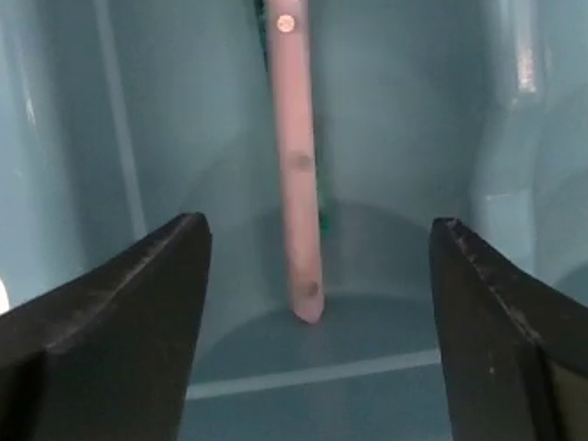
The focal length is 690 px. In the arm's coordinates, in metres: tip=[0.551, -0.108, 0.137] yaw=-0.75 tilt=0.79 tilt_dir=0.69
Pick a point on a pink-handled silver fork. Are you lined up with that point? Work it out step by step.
Pink-handled silver fork: at (294, 142)
Going straight down, the gripper lands at: (294, 177)
Offset right in the picture: about 0.000 m
Offset up in the picture: about 0.012 m
Picture right, in the arm's axes = (cos(yaw), sin(yaw)) = (cos(-0.75), sin(-0.75)) = (0.732, -0.682)
Picture up, in the arm's axes = (-sin(yaw), cos(yaw)) = (0.682, 0.732)
Move = offset right * picture right + offset up * picture up = 0.000 * (0.732, -0.682) + 0.012 * (0.682, 0.732) = (0.008, 0.009) m
Target = tip + move = (0.551, -0.108) + (0.008, 0.009) = (0.559, -0.099) m
Distance to move = sqrt(0.008^2 + 0.009^2) = 0.012 m
Lined up (within 0.02 m)? 0.012 < 0.02, so yes
